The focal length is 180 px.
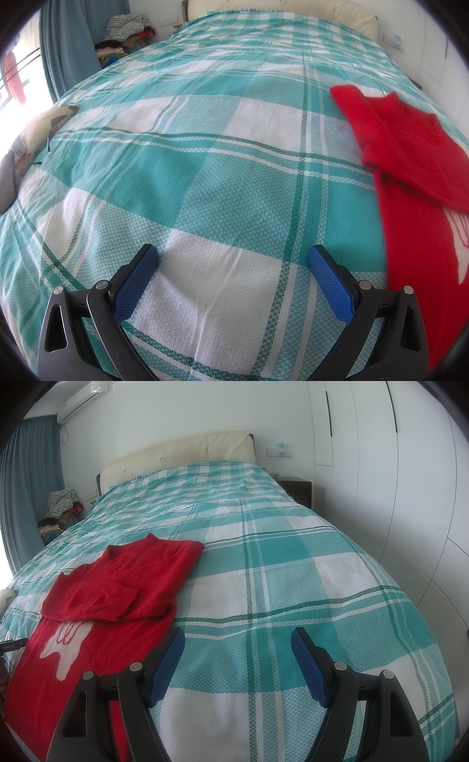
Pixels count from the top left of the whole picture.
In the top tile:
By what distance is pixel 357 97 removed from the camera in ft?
0.49

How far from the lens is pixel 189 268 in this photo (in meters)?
0.10

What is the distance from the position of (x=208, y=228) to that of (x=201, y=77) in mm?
263

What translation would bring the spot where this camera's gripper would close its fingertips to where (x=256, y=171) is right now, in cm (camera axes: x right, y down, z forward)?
(1.9, -5.2, 0.8)

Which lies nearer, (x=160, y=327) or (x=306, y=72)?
(x=160, y=327)

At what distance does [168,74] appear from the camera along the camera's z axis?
291 millimetres

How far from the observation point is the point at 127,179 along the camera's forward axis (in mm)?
141

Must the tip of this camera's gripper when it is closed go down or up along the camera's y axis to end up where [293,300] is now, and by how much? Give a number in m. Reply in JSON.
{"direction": "down", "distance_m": 0.023}

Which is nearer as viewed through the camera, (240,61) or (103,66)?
(240,61)

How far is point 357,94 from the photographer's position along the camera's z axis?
6.05 inches

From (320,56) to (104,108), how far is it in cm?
64.2

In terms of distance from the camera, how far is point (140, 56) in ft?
2.04

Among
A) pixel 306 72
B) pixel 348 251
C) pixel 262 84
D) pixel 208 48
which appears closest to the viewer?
pixel 348 251

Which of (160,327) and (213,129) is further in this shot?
(213,129)

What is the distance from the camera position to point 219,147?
0.16 metres

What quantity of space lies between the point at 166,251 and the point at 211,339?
0.192ft

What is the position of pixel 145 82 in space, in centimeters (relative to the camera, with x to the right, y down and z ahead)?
(-17.9, -23.0, 28.9)

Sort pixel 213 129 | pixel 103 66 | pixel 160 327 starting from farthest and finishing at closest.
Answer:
pixel 103 66 → pixel 213 129 → pixel 160 327

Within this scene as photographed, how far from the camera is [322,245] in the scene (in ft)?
0.31

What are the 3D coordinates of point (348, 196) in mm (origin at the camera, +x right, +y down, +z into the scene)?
(90, 1, 120)

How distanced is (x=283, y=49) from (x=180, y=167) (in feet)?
1.92

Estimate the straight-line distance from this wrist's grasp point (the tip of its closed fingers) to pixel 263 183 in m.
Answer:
0.05

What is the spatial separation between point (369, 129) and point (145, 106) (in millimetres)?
282

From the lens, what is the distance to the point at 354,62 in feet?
1.40

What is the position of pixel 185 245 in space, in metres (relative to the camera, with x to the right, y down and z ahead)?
(-0.028, 0.031, 0.104)

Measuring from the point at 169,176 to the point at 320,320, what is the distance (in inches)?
5.75

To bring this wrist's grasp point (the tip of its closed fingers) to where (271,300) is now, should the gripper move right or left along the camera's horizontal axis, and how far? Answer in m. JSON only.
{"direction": "right", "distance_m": 0.021}
